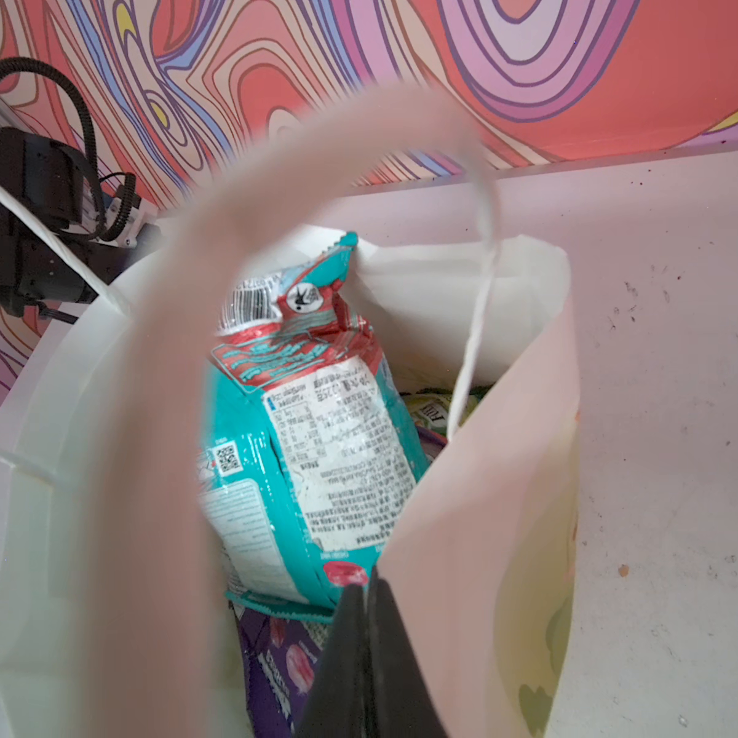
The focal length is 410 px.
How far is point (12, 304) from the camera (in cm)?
33.9
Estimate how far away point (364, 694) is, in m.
0.070
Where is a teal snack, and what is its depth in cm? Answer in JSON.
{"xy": [311, 459], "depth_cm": 17.0}
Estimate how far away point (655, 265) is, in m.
0.386
